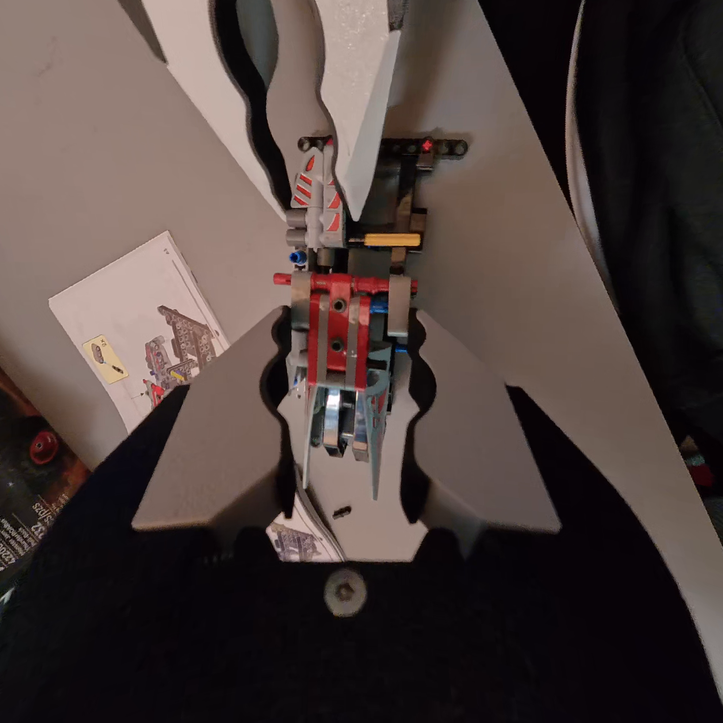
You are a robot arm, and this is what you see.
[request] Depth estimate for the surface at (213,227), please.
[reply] 22.4 centimetres
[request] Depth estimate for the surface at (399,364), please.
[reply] 23.9 centimetres
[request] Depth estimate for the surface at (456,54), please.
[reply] 17.2 centimetres
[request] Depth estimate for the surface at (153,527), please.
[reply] 6.2 centimetres
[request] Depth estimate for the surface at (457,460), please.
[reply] 7.5 centimetres
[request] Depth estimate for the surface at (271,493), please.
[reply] 7.1 centimetres
